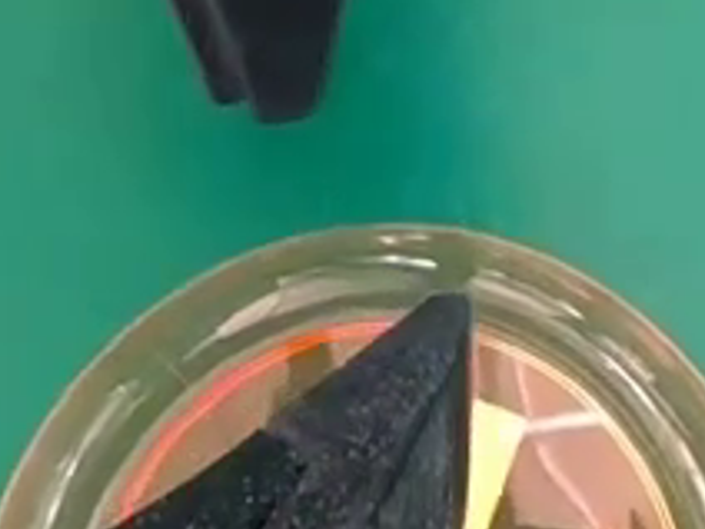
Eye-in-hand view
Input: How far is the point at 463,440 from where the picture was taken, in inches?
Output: roughly 3.9 inches
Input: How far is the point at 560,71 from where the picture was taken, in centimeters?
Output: roughly 25.0 centimeters
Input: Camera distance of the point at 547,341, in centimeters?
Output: roughly 23.2 centimeters
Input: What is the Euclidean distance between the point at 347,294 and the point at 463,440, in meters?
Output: roughly 0.146 meters
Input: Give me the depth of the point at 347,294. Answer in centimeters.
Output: roughly 24.4 centimeters
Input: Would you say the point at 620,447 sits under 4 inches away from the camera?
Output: nope
